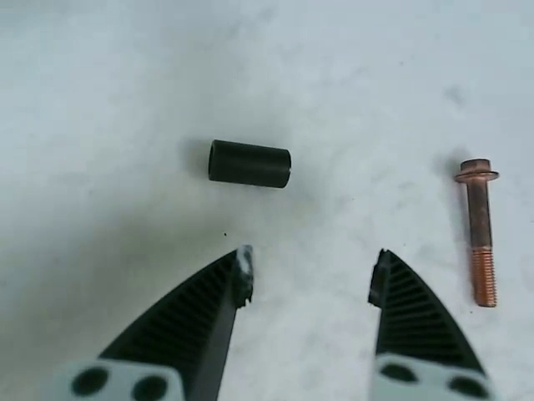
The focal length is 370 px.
From this vantage point, how far off is the sleeve at column 249, row 164?
a. 6.4 inches
b. 25.4 inches
c. 10.2 inches
d. 16.1 inches
=> a
From end to end, how long is the sleeve at column 249, row 164?
a. 1.4 inches
b. 0.9 inches
=> a
Planning a pinch grasp: is the sleeve at column 249, row 164 narrower than the 0.3 inches finger gap?
a. Yes
b. No
=> b
